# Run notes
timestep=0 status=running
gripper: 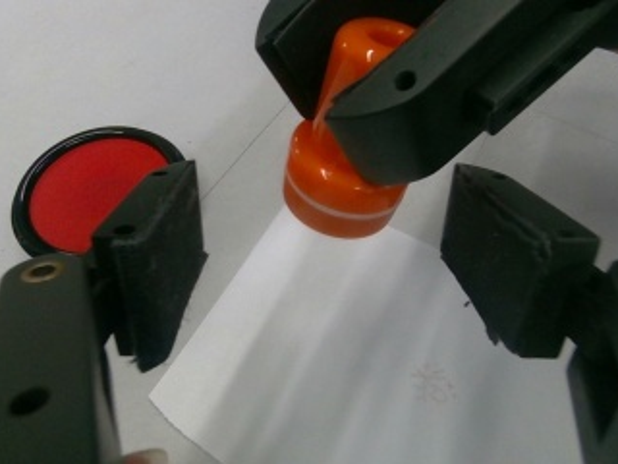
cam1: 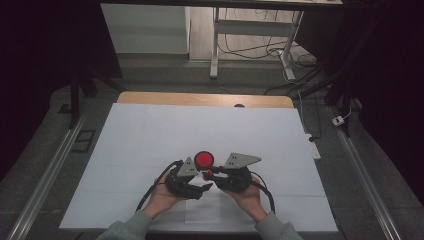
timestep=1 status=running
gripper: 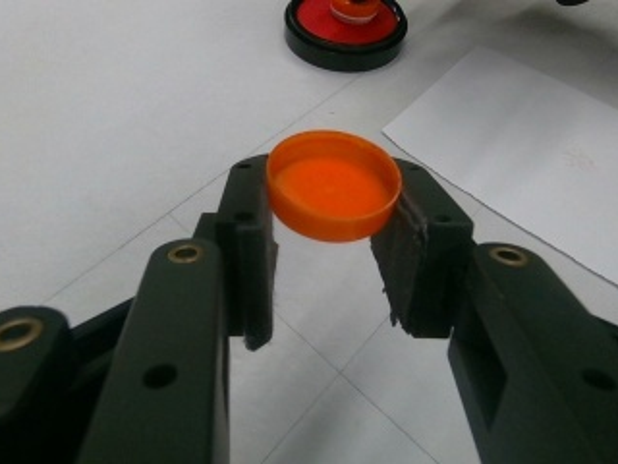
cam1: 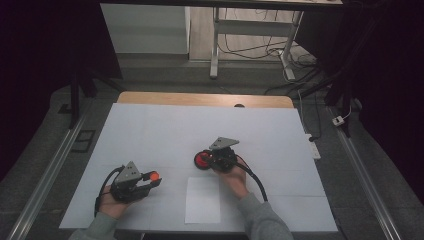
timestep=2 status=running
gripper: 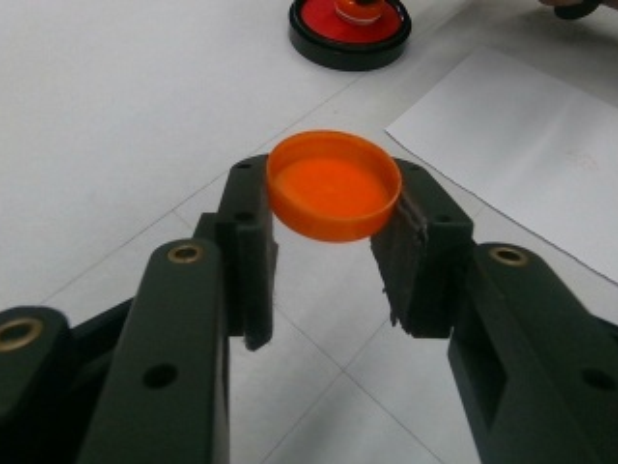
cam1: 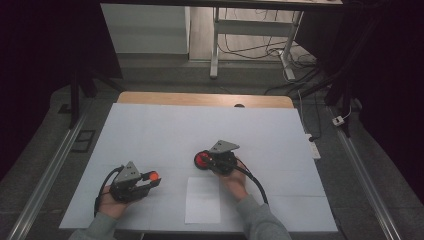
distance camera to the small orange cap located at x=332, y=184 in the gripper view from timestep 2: 0.11 meters
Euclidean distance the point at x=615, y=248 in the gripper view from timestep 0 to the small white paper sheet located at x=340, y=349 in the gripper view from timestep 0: 0.12 meters
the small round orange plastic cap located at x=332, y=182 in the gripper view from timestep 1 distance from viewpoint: 0.11 meters
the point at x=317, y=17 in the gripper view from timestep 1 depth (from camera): 0.23 meters
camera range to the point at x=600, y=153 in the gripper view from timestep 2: 0.20 meters
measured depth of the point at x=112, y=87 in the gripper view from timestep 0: 0.21 meters
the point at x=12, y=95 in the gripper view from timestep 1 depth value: 0.20 meters
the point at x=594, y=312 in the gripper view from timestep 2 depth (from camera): 0.16 meters
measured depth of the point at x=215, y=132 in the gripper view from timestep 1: 0.19 meters
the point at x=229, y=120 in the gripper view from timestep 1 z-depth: 0.20 meters
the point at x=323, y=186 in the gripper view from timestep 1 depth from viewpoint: 0.11 meters
